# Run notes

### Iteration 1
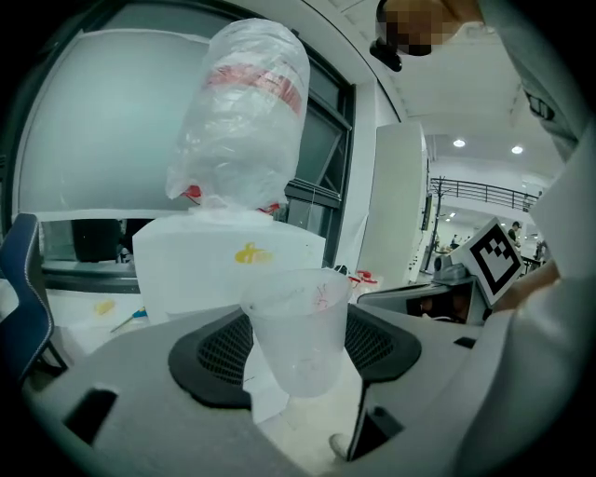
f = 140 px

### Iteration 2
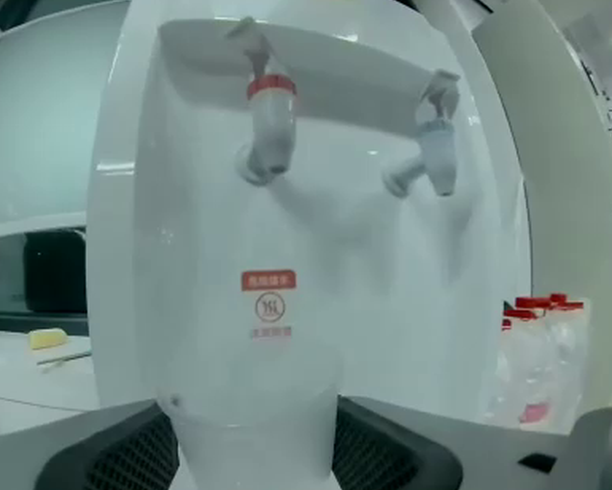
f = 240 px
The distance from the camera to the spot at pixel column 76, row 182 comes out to 62.6 cm.
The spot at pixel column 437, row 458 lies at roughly 4.1 cm from the camera.
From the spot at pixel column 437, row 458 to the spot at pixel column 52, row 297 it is 126.4 cm.
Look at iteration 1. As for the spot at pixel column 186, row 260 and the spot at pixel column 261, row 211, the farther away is the spot at pixel column 261, row 211.
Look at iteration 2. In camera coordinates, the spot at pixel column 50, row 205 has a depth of 57.7 cm.
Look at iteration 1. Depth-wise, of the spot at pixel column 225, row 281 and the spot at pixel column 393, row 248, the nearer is the spot at pixel column 225, row 281.
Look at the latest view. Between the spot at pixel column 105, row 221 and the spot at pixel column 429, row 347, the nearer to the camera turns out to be the spot at pixel column 105, row 221.
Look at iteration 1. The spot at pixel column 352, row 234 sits 128.0 cm from the camera.
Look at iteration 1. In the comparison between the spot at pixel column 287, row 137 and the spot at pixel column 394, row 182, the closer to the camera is the spot at pixel column 287, row 137.
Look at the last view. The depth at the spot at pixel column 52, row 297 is 65.1 cm.
